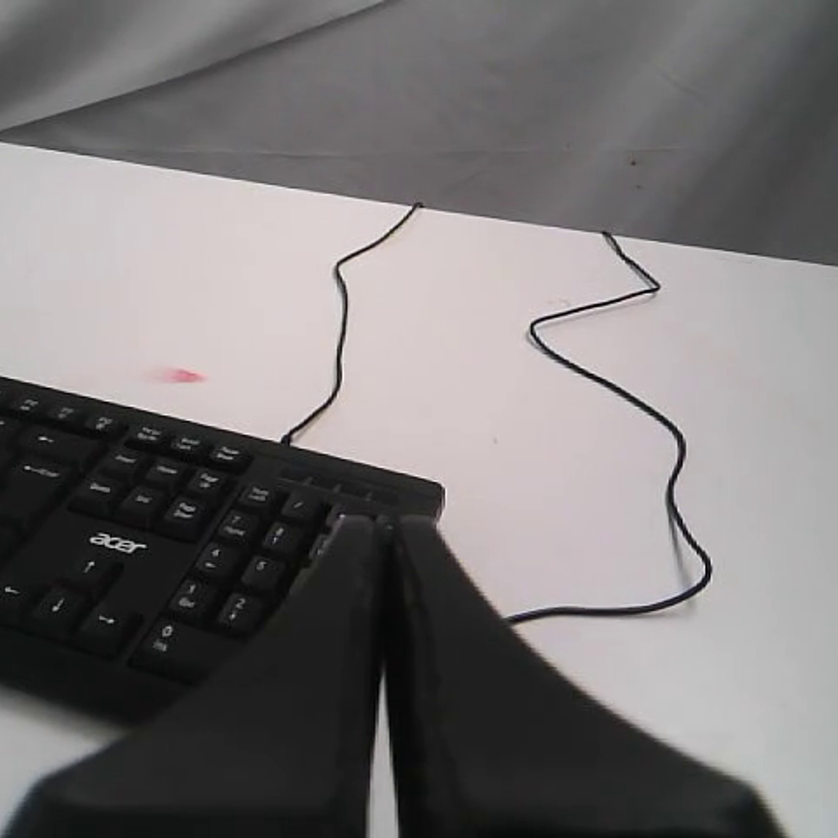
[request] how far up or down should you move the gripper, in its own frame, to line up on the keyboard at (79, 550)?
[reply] Down: 10 cm
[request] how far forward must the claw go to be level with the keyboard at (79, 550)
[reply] 19 cm
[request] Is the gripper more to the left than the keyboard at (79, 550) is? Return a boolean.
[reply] False
